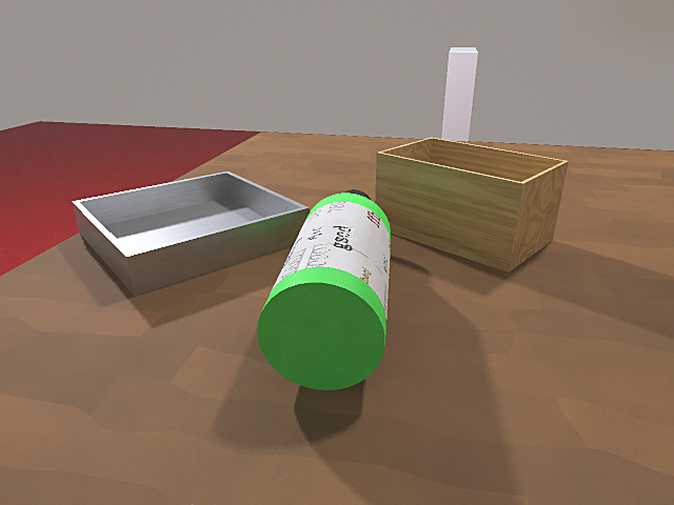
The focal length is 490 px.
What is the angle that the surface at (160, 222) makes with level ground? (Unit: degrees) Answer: approx. 0°
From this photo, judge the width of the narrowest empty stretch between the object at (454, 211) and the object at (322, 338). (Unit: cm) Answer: approx. 3cm
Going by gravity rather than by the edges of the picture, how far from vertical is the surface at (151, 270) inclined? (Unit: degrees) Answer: approx. 0°
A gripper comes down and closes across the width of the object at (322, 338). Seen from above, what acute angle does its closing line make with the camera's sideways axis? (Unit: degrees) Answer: approx. 7°
